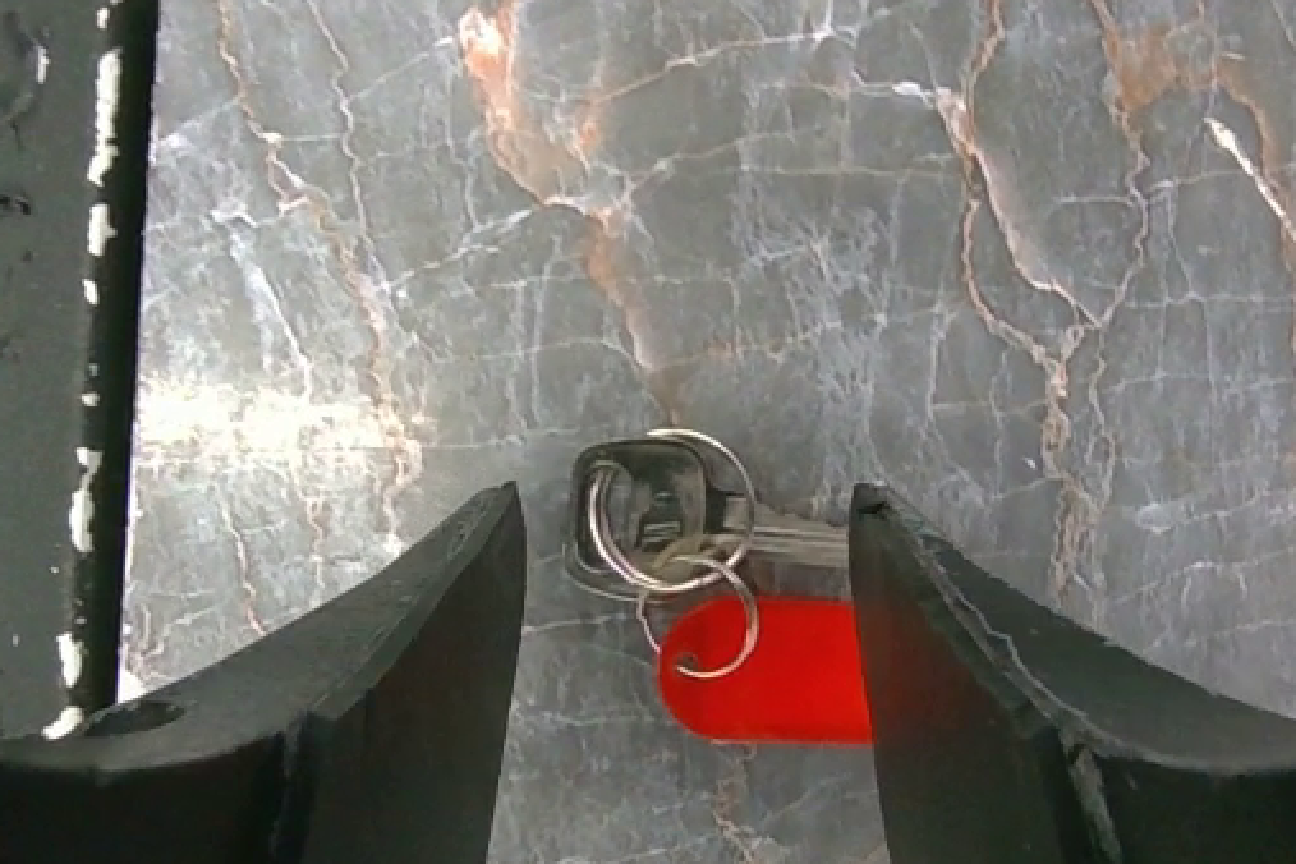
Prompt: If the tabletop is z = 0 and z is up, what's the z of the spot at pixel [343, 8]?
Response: 0.000m

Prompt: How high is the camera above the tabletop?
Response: 0.157m

